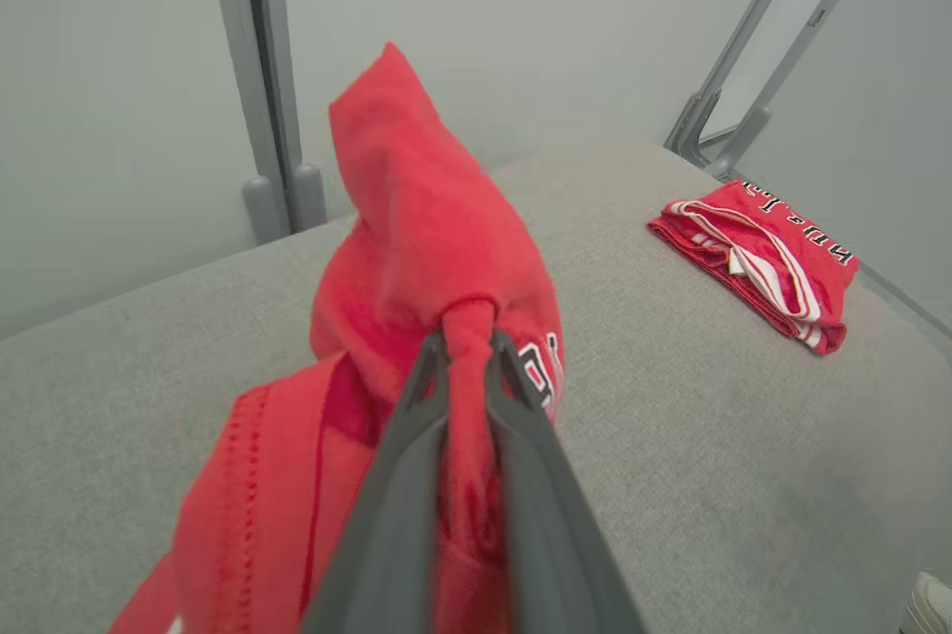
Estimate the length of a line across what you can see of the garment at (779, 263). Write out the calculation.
Actual span ≈ 16.7 cm
Edges: (698, 200), (841, 312)
Span in the image = √((841 - 698)² + (312 - 200)²) = 182 px
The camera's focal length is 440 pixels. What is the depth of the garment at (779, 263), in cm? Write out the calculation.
Distance from the camera = focal length × actual span / span in the image = 440 × 16.7 / 182 = 40.4 cm
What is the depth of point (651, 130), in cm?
107.4
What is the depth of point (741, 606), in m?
0.257
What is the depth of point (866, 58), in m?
0.810
